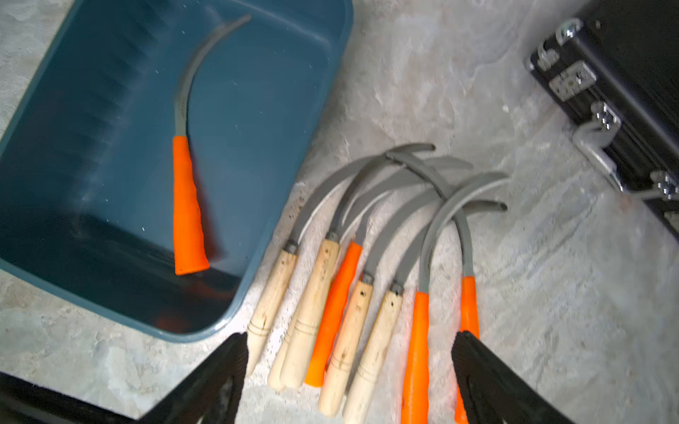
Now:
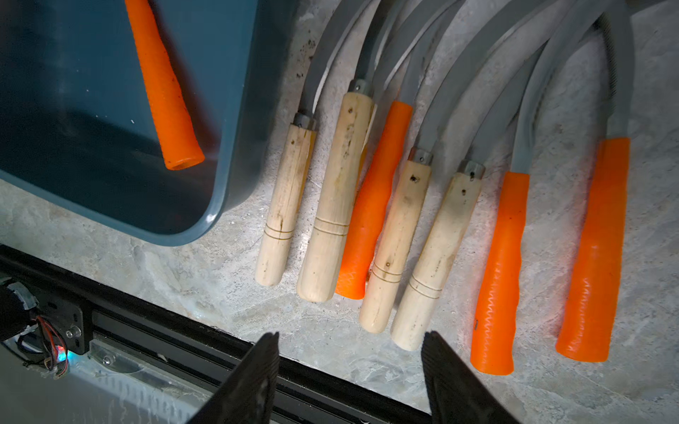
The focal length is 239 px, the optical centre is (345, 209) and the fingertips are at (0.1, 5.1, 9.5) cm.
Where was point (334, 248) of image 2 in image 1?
[308, 344]
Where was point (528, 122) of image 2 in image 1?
[426, 264]
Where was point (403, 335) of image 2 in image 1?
[352, 415]
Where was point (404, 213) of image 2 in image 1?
[355, 317]
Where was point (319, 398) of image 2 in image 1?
out of view
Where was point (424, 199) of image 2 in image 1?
[368, 307]
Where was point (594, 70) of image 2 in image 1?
[455, 238]
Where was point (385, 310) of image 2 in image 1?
[339, 395]
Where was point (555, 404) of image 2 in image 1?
out of view
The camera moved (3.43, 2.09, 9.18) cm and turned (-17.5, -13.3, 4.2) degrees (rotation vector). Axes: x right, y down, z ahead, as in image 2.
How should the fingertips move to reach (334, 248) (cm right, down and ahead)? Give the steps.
Match in image 1: (308, 344)
Lens distortion: small
Without the rotation = (308, 344) rotated by (17.5, 13.3, -4.2) degrees = (372, 259)
Disparity in x = 372 - 334 = 38 px
Pixels from centre = 372 - 345 = 27 px
Depth = (focal length * move right - pixels from centre * move ahead) / disparity = (239 * 3.43 - 27 * 9.18) / 38 = (819.77 - 247.86) / 38 = 571.91 / 38 = 15.1 cm
Right of the camera: about -0.7 cm
Down from the camera: about 2.2 cm
From the fingertips = (right, down, depth) - fingertips = (-0.7, 2.2, 15.1) - (0.1, 5.1, 9.5) = (-0.8, -2.9, 5.6) cm
Would closing now pinch that exact spot? no
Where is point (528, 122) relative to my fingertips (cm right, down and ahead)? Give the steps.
Match in image 1: (426, 264)
Lens distortion: small, but non-square pixels can throw off triangulation
Depth: about 15.5 cm
Right of the camera: about 11.9 cm
Down from the camera: about -5.3 cm
From the fingertips = (right, down, depth) - fingertips = (11.9, -5.3, 15.5) - (0.1, 5.1, 9.5) = (11.8, -10.4, 6.0) cm
Would closing now pinch that exact spot? no
